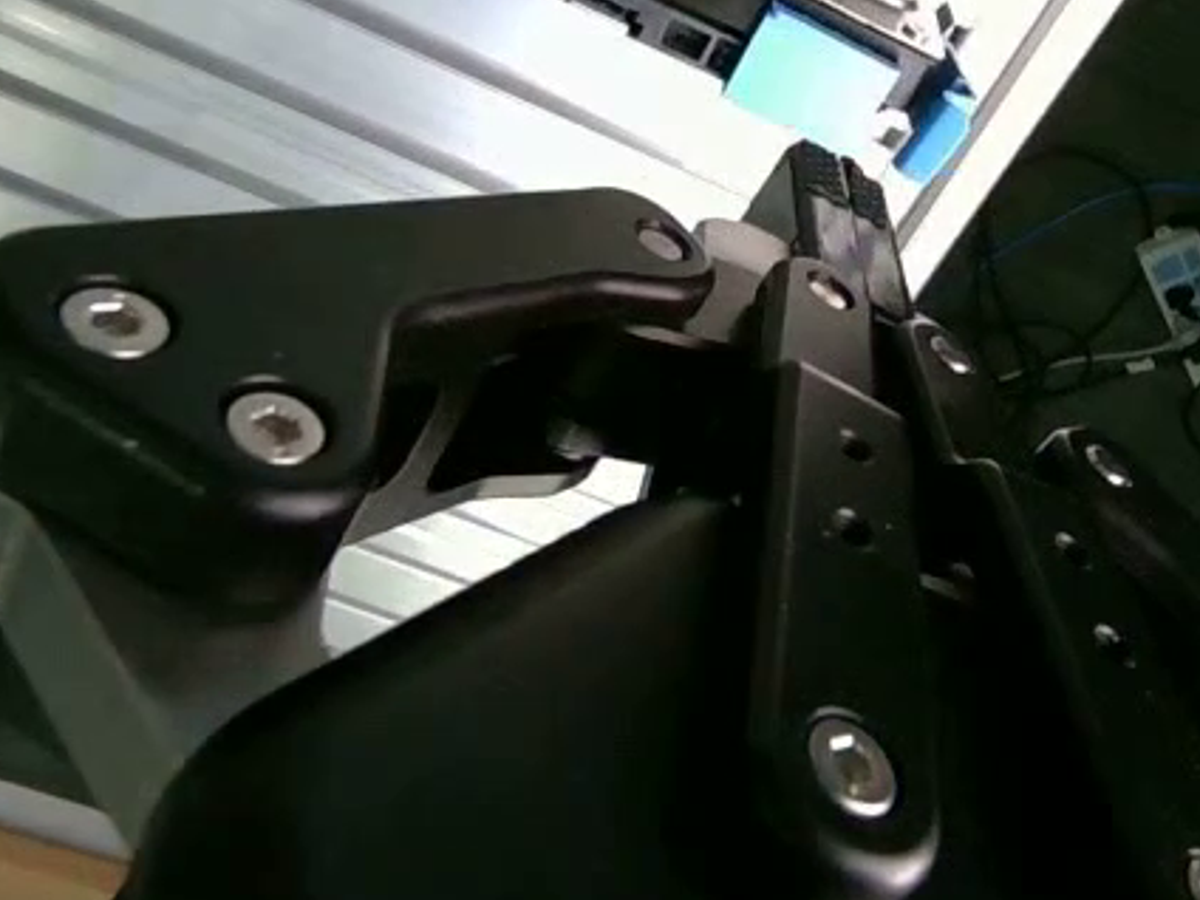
If the robot visits the power strip first and then the blue block near [802, 77], which way does it travel between them, left or right? left
Suppose a laser rangefinder on the camera measures both. Which reflection returns later, the power strip or the blue block near [802, 77]? the power strip
If the blue block near [802, 77] should be pushed toward the power strip, do the fingers go on its right or left side in the camera image? left
If a depth map placed the power strip at the distance where the blue block near [802, 77] really is, would the mapped distance for the power strip be too low or too high? too low
